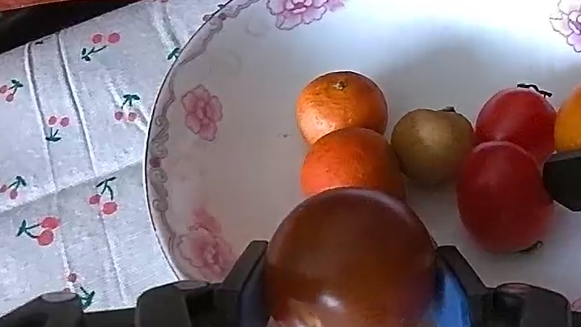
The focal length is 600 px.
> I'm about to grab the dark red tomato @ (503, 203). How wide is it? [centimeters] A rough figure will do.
Roughly 3 centimeters.
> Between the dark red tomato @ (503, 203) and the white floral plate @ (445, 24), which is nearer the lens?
The closer one is the dark red tomato.
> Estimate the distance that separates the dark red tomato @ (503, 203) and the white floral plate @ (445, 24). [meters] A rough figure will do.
roughly 0.10 meters
